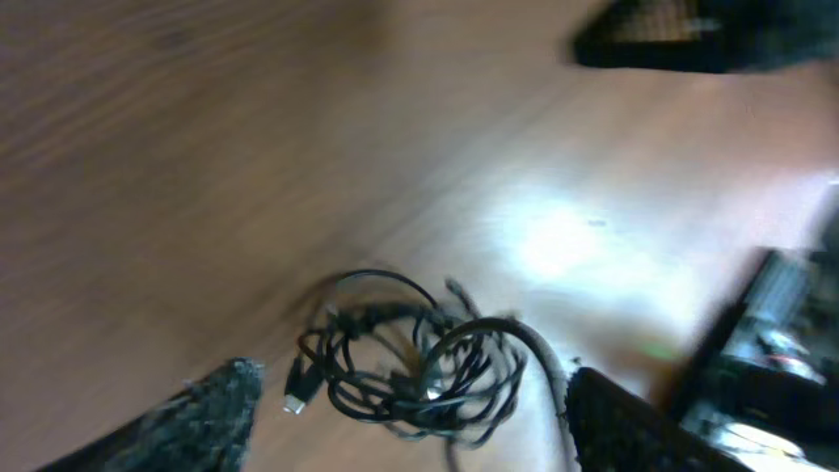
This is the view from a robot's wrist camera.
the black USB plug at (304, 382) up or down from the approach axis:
down
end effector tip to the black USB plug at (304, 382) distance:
20.1 centimetres
